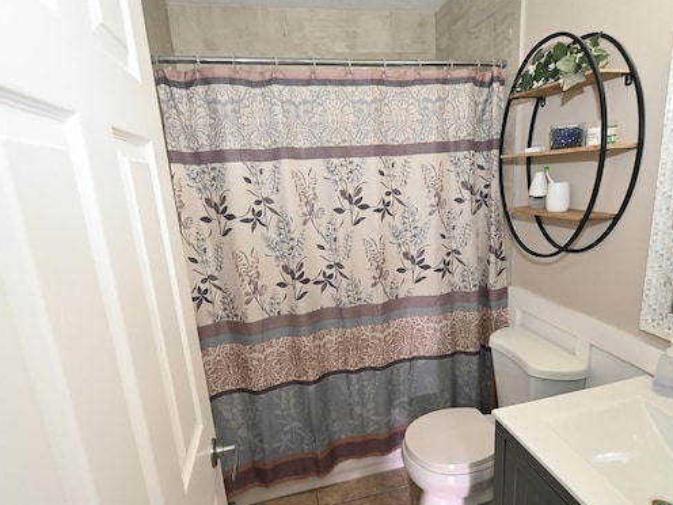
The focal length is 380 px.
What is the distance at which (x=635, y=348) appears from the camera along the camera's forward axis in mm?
1189

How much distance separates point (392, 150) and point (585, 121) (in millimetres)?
749

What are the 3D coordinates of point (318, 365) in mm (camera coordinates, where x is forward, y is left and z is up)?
(1809, 79, -545)

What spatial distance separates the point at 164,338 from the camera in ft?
2.23

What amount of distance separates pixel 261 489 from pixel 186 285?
1523 millimetres

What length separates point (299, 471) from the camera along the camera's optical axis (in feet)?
6.23

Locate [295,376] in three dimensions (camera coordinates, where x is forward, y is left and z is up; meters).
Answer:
(1.79, 0.19, -0.59)

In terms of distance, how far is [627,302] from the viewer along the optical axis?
1223mm

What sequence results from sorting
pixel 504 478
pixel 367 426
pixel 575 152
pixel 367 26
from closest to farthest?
pixel 504 478, pixel 575 152, pixel 367 426, pixel 367 26

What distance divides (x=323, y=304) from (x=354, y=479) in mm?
1025

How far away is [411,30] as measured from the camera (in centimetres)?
232

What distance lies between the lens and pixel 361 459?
1990mm

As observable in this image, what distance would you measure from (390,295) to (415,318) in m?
0.19

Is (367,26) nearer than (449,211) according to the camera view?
No

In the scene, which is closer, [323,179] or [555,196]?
[555,196]

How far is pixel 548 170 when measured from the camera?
58.4 inches

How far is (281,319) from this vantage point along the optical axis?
1.74m

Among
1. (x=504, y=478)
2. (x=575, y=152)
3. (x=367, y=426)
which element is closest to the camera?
(x=504, y=478)

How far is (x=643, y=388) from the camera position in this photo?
1101 mm

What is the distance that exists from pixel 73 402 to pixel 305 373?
148 cm

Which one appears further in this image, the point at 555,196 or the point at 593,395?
the point at 555,196

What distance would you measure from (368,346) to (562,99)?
1.35 metres

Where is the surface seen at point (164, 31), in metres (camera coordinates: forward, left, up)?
(1.94, 0.83, 1.08)
